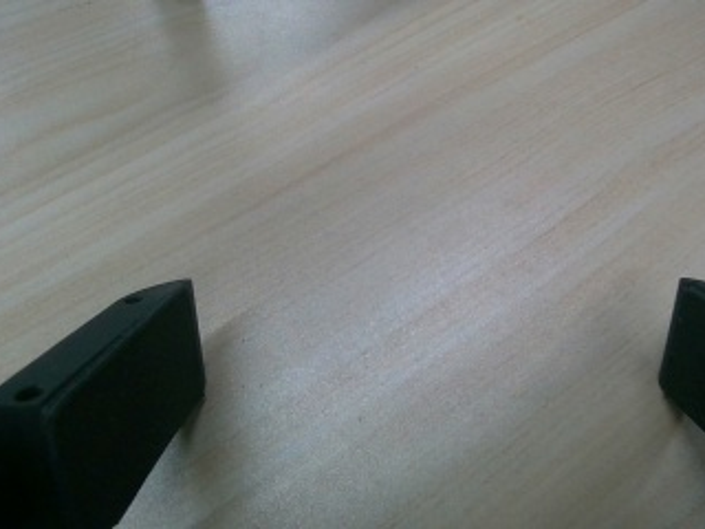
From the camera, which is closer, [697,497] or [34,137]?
[697,497]

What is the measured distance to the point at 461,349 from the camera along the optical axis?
118mm

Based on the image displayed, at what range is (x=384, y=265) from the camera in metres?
0.13

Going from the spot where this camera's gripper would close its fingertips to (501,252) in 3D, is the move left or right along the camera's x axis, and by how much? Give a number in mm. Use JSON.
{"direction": "right", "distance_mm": 24}

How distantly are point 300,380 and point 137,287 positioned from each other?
51mm

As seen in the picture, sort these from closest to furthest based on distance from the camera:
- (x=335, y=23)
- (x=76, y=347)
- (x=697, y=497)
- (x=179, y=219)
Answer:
(x=76, y=347) < (x=697, y=497) < (x=179, y=219) < (x=335, y=23)

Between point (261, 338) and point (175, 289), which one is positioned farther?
point (261, 338)

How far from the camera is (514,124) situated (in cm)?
14.9

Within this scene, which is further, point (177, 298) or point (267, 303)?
point (267, 303)

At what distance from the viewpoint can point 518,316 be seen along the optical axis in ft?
0.40

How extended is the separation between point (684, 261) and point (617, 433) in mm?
54

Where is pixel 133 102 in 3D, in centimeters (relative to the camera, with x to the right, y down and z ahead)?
(-7.1, -5.2, 15.9)

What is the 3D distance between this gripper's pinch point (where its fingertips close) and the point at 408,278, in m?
0.01

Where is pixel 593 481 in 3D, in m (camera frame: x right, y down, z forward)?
(0.054, 0.048, 0.103)

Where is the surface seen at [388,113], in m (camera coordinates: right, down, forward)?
(0.012, -0.049, 0.153)

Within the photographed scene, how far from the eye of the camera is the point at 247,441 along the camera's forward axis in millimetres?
111

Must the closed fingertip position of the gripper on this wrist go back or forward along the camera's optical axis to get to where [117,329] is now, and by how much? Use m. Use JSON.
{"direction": "back", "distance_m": 0.044}

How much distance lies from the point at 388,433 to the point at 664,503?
0.205 ft

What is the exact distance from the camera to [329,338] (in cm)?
12.1

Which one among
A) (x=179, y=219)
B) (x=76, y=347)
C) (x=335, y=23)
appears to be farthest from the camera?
(x=335, y=23)

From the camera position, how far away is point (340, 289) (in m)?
0.13

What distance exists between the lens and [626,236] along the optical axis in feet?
0.43

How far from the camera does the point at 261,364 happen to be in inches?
4.67

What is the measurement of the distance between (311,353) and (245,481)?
3.2 centimetres

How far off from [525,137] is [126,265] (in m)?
0.12

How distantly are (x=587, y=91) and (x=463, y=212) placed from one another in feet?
0.22

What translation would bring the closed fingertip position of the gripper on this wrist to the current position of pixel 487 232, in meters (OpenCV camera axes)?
(0.021, -0.017, 0.020)
